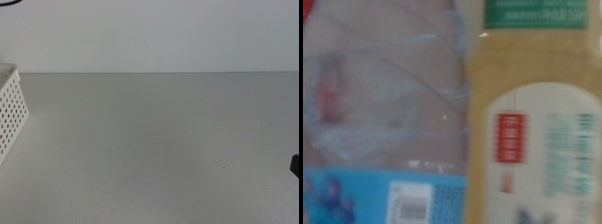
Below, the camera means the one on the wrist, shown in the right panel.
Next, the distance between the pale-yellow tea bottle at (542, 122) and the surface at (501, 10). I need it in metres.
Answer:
roughly 0.044 metres
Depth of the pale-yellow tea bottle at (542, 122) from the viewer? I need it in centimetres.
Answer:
roughly 22.7 centimetres
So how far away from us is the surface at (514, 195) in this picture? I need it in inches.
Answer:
roughly 9.0 inches
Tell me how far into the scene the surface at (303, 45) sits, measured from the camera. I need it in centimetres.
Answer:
roughly 21.3 centimetres
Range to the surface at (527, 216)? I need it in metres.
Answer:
roughly 0.228 metres
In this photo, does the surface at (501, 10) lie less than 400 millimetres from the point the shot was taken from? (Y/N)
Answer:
Y
